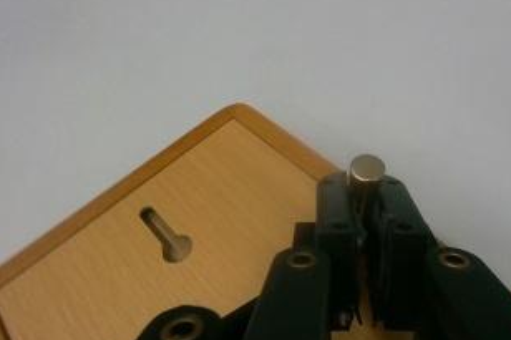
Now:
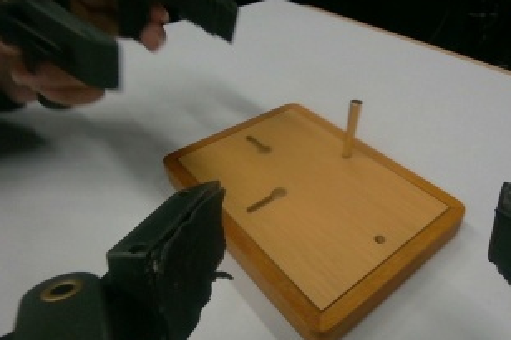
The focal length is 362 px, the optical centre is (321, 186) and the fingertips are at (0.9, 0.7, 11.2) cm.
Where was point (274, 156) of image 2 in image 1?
[194, 262]
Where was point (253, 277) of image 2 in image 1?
out of view
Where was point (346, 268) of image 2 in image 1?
out of view
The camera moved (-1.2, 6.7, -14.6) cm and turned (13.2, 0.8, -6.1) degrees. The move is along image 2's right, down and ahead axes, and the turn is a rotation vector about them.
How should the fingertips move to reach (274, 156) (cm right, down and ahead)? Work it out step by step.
In image 1: (194, 262)
Lens distortion: small
Corrected for the turn = (194, 262) rotated by (-13.2, -0.8, 6.1) degrees = (166, 340)
Disparity in y = 340 - 156 = 184 px
Pixels from centre = 340 - 186 = 154 px
Depth = (focal length * move down - pixels from centre * move ahead) / disparity = (362 * 6.7 - 154 * (-14.6)) / 184 = (2425.4 - (-2248.4)) / 184 = 4673.8 / 184 = 25.4 cm
Right of the camera = (x - centre x) * depth / focal length = (274 - 321) * 25.4 / 362 = -3.3 cm
Down from the camera = (y - centre y) * depth / focal length = (156 - 186) * 25.4 / 362 = -2.1 cm
From the fingertips = (right, down, depth) - fingertips = (-3.3, -2.1, 25.4) - (0.9, 0.7, 11.2) = (-4.2, -2.8, 14.2) cm
Between the fingers? no
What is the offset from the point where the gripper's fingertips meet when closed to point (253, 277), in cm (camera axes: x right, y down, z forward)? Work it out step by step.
In image 1: out of view, so can't triangulate
Depth by eye: about 19.6 cm
Right of the camera = (x - centre x) * depth / focal length = (253 - 321) * 19.6 / 362 = -3.7 cm
Down from the camera = (y - centre y) * depth / focal length = (277 - 186) * 19.6 / 362 = 4.9 cm
From the fingertips = (right, down, depth) - fingertips = (-3.7, 4.9, 19.6) - (0.9, 0.7, 11.2) = (-4.6, 4.2, 8.4) cm
Between the fingers? no
